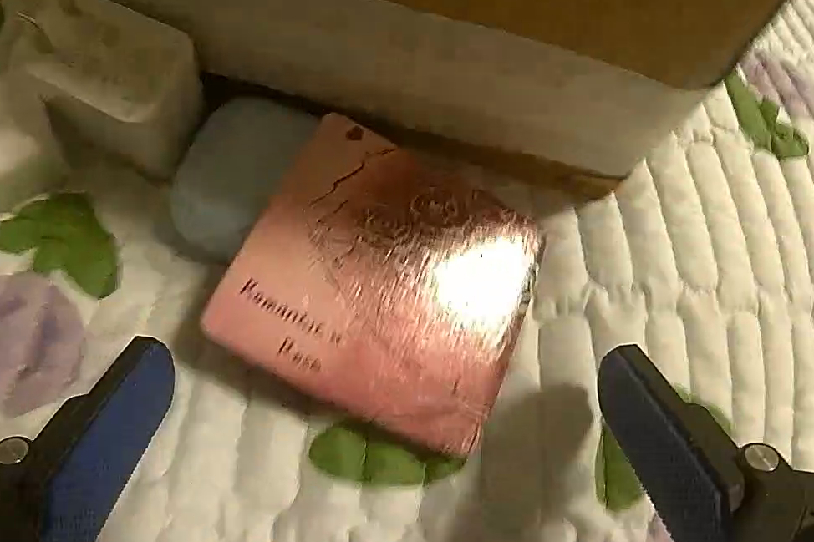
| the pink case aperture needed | 68 millimetres. |
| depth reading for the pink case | 117 millimetres. |
